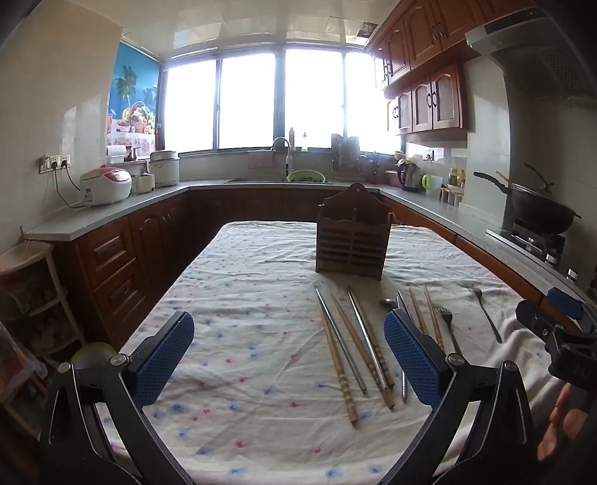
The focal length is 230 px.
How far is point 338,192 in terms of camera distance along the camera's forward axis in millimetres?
1570

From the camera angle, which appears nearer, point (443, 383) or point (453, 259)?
point (443, 383)

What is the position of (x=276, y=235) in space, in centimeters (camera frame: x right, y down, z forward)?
(-3.1, -2.8, 68.9)

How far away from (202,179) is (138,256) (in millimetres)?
1260

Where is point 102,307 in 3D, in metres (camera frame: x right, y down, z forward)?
(-0.806, 0.272, 0.741)

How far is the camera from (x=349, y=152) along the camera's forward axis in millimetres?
1834

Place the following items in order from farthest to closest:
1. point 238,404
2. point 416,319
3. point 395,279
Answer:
point 395,279
point 416,319
point 238,404

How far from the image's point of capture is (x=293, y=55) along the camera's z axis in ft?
5.947

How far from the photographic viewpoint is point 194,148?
219.3 cm

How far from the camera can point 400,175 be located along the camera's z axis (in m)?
1.577

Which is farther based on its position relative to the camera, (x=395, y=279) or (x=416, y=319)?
(x=395, y=279)

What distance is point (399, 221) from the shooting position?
1.233 meters

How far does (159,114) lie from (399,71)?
93.79 inches

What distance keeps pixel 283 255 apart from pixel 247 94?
2179mm

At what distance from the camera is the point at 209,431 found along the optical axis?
15.7cm

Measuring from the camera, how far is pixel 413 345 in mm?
73

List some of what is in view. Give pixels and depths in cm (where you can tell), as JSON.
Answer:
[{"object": "spoon", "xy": [388, 303], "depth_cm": 35.6}, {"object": "cloth-covered table", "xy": [243, 262], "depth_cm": 51.8}, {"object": "wooden shelf", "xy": [29, 298]}, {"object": "wooden slatted utensil holder", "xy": [352, 238], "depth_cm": 43.6}]

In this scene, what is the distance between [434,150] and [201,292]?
78.85 inches
